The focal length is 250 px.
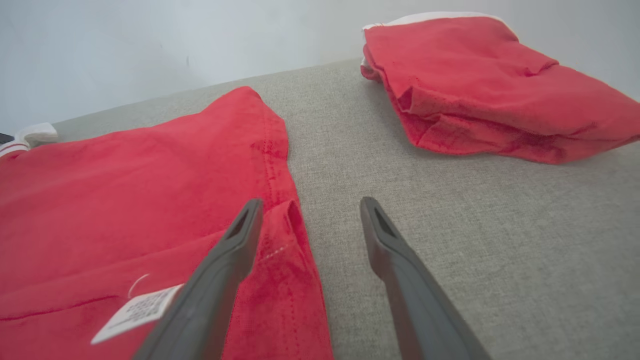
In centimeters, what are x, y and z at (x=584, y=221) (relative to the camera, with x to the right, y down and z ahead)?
(14.2, 1.3, 12.6)

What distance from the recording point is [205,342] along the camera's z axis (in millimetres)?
57

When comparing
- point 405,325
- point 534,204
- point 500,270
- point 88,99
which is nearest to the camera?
point 405,325

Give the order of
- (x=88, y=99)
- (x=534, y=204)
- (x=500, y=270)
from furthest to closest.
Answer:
1. (x=88, y=99)
2. (x=534, y=204)
3. (x=500, y=270)

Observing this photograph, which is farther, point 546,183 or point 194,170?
point 194,170

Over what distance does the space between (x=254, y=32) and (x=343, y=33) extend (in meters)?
0.16

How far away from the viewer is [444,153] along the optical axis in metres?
0.16

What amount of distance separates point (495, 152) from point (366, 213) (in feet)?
0.40

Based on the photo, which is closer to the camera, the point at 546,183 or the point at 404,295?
the point at 404,295

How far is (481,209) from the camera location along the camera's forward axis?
13.6cm

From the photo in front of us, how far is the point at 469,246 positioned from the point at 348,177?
0.260ft

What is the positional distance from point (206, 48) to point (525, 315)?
0.56 metres

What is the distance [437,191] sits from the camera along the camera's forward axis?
148 millimetres

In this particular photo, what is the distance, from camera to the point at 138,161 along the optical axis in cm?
19.8

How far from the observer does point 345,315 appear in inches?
4.30

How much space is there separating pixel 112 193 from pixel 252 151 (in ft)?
0.35

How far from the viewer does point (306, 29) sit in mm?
431

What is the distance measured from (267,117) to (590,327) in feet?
0.75

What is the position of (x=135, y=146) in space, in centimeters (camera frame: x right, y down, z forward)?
(-16.4, -4.6, 21.2)

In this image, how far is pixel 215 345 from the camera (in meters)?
0.06

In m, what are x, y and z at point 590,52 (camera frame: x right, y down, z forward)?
(0.574, -0.309, 0.483)

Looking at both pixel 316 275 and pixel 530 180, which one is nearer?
pixel 316 275

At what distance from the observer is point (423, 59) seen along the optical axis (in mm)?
176
